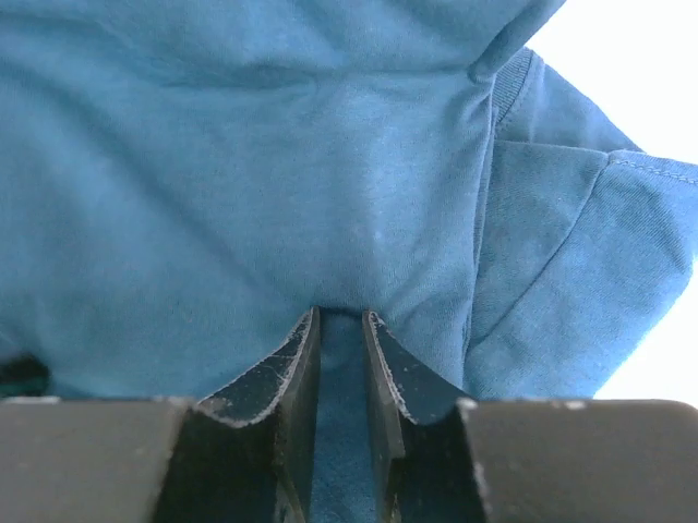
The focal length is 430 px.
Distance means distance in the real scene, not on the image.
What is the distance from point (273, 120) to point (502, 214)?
8.5 cm

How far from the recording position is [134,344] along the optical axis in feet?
0.47

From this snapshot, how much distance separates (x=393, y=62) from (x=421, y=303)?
80mm

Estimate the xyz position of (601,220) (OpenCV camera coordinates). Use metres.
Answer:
(0.085, -0.014, 0.141)

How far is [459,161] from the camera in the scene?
14.1 centimetres

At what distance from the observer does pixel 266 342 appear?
0.14 metres

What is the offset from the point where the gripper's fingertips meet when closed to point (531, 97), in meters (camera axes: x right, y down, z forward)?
(0.068, -0.080, 0.003)

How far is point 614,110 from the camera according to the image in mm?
165

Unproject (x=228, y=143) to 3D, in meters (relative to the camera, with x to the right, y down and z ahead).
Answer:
(-0.041, -0.041, 0.146)

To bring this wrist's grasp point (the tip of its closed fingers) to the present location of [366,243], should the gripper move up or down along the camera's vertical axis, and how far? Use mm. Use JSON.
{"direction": "up", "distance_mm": 27}

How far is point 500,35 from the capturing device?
0.14 metres

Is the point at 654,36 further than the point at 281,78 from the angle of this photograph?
Yes

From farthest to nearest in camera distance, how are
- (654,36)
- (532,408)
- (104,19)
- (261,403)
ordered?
(654,36), (104,19), (261,403), (532,408)

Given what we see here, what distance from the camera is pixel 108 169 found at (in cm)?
14.6

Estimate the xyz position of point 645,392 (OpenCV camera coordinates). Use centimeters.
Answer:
(11.3, 4.9, 15.9)

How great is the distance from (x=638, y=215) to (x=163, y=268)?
158 mm

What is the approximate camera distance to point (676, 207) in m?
0.13

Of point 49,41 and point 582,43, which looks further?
point 582,43

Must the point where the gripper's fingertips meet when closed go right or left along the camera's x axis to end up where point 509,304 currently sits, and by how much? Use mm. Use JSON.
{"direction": "right", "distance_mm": 56}

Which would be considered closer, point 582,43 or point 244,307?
point 244,307

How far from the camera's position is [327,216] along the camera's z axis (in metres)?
0.14

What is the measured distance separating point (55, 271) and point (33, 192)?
2.9 cm

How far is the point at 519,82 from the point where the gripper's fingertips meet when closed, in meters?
0.11

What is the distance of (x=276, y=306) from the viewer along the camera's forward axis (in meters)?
0.14

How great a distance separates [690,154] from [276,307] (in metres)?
0.17

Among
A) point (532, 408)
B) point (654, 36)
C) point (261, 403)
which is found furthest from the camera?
point (654, 36)

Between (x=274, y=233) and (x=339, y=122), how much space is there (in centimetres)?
4.3
